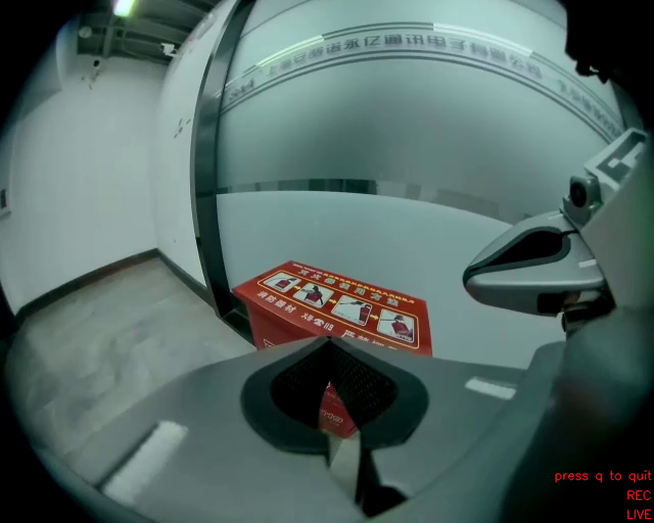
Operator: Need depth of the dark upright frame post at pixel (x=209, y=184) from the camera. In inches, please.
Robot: 22.6 inches
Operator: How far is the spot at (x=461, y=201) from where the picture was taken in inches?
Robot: 10.2 inches
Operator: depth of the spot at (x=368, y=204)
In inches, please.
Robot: 13.9 inches
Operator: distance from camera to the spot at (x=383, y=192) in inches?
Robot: 12.9 inches
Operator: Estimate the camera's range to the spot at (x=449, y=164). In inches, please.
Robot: 9.5 inches
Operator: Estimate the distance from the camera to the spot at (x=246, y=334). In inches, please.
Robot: 32.2 inches
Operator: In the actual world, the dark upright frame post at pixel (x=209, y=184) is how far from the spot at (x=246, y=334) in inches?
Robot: 33.2 inches
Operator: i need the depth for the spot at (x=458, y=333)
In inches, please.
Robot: 14.5 inches
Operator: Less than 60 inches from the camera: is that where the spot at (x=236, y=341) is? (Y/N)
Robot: Y
